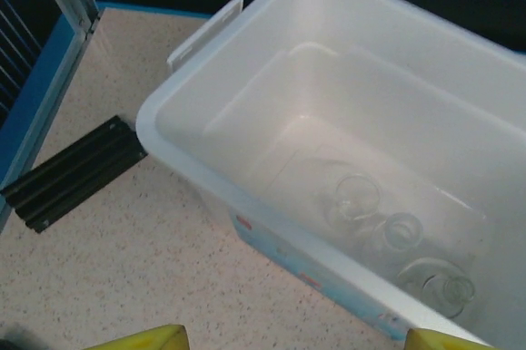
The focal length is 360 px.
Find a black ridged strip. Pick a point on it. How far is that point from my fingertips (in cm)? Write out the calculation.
Where the fingertips would meet: pixel (295, 346), depth ≈ 9.3 cm
Black ridged strip: pixel (74, 173), depth ≈ 39.5 cm
Ahead = object depth - fingertip depth = 39.5 - 9.3 = 30.2 cm
Right of the fingertips ≈ -24.5 cm
Down from the fingertips ≈ -8.3 cm
Distance = √(ahead² + right² + down²) = √(30.2² + (-24.5)² + (-8.3)²) = 39.8 cm
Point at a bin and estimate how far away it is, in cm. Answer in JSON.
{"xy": [300, 239], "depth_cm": 20.9}
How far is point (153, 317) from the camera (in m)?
0.350
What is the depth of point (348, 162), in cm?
43.0
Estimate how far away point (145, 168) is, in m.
0.416
